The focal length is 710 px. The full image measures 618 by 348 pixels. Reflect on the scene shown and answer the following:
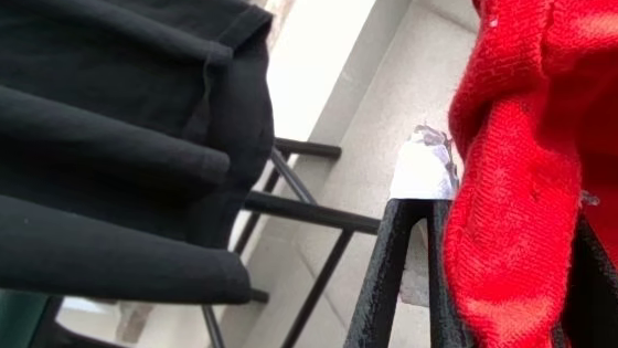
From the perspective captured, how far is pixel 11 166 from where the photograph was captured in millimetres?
566

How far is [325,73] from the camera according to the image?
5.193 ft

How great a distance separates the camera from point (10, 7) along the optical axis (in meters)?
0.594

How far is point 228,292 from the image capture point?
0.585 meters

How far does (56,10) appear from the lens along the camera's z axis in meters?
0.601

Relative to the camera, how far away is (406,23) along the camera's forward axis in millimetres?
1577
